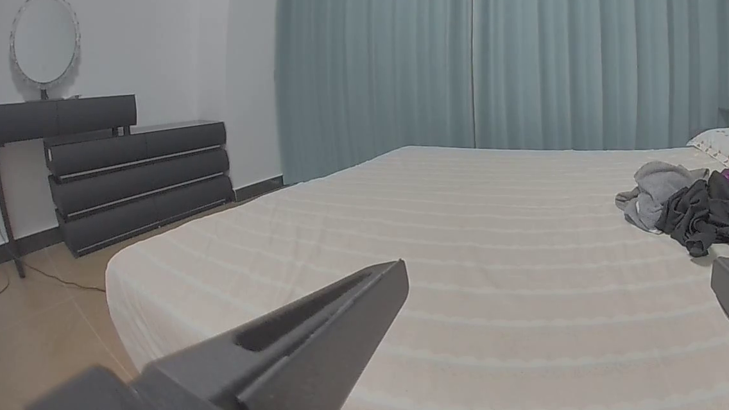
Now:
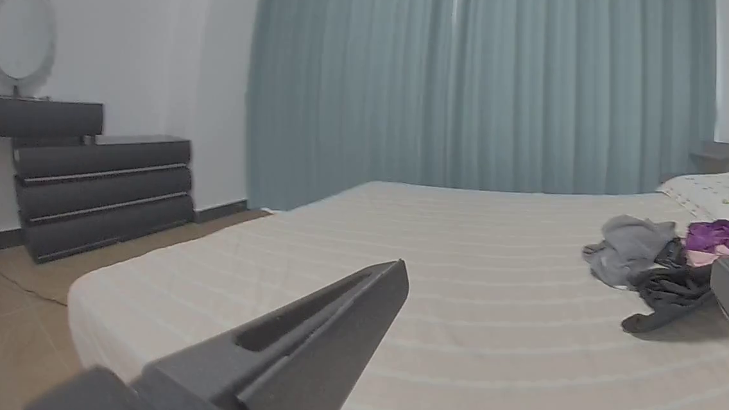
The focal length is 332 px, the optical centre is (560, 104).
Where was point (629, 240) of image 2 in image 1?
[663, 185]
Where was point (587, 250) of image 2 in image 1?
[620, 198]
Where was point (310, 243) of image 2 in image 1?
[346, 203]
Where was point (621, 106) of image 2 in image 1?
[648, 62]
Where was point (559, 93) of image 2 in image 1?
[585, 51]
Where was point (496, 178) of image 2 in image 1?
[525, 138]
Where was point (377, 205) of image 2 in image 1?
[409, 166]
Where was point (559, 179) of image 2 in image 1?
[588, 136]
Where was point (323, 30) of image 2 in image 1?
[346, 4]
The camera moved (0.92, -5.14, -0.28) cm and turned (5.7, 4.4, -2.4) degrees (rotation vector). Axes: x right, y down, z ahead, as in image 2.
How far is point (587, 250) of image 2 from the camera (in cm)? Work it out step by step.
In image 1: (620, 198)
Lens distortion: too large to triangulate
Depth by eye: about 86.1 cm
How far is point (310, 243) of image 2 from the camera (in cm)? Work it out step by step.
In image 1: (346, 203)
Lens distortion: too large to triangulate
Depth by eye: about 74.4 cm
